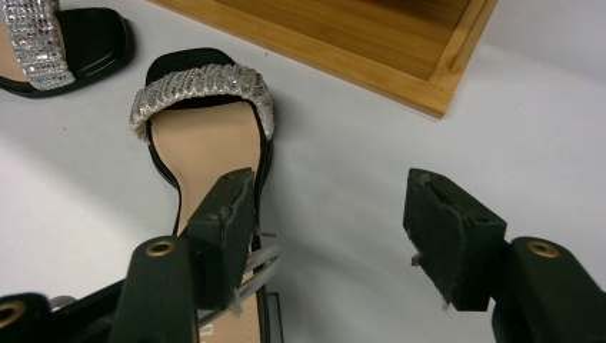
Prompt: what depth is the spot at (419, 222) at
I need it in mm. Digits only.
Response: 91

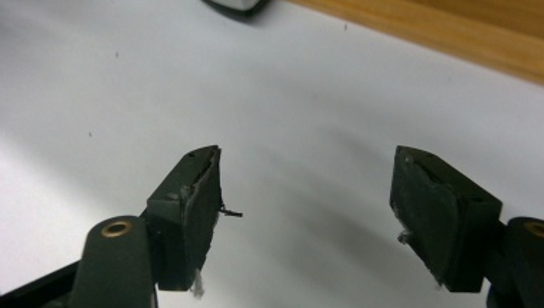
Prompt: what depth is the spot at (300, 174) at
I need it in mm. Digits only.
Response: 166

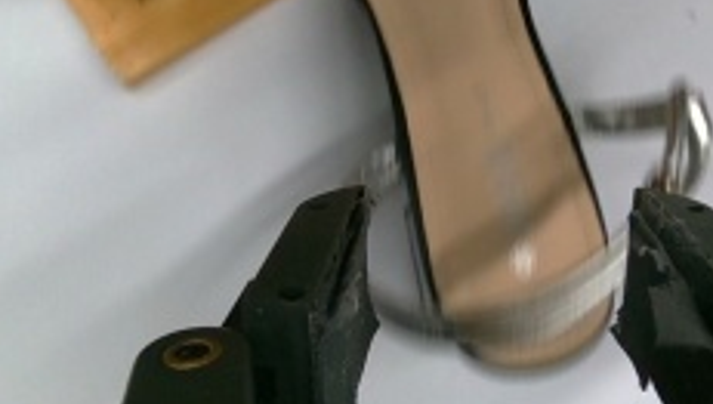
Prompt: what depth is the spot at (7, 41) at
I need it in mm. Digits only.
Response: 247

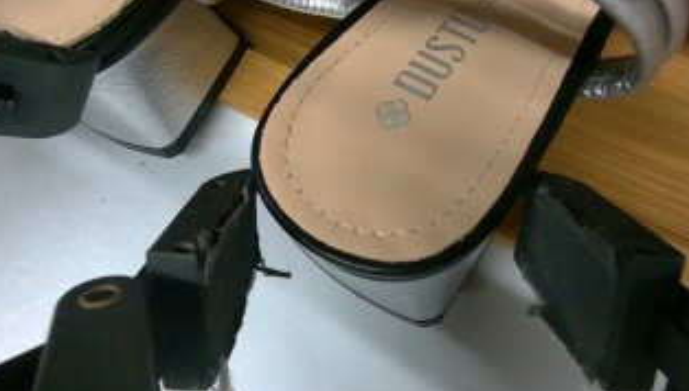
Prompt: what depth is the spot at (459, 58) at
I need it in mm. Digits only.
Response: 99

